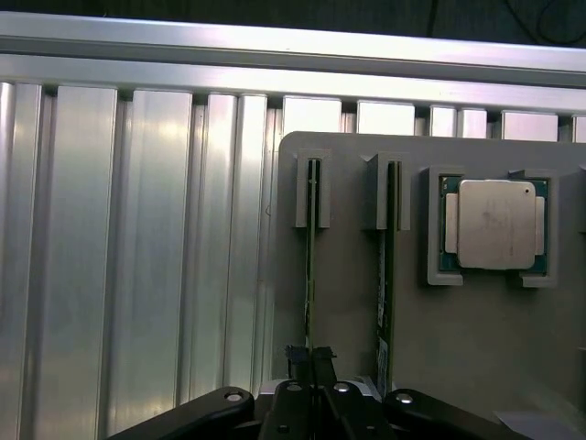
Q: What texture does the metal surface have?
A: Ridged, with parallel grooves
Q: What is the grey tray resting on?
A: A slotted silver metal surface
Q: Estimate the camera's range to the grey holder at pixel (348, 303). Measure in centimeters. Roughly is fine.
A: 18
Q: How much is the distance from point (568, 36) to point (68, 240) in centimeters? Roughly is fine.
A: 144
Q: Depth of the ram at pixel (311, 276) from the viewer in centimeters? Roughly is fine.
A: 16
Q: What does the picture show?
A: A black gripper is at a thin upright circuit board in a grey holder, with another board and a CPU beside it.
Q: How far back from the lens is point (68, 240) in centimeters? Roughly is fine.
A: 19
